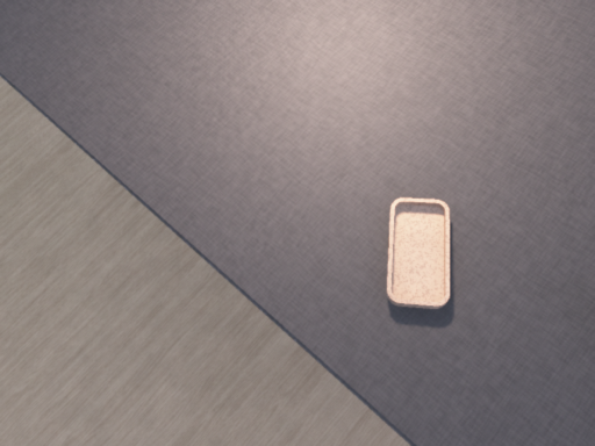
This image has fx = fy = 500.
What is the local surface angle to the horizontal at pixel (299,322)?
approx. 0 degrees
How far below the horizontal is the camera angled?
approx. 66 degrees
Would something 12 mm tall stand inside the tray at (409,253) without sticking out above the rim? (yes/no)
no
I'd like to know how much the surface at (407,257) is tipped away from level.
approx. 0 degrees
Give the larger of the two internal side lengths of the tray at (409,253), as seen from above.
approx. 97 mm
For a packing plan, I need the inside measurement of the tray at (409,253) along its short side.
approx. 48 mm
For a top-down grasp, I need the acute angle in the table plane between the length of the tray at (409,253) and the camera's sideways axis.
approx. 84 degrees
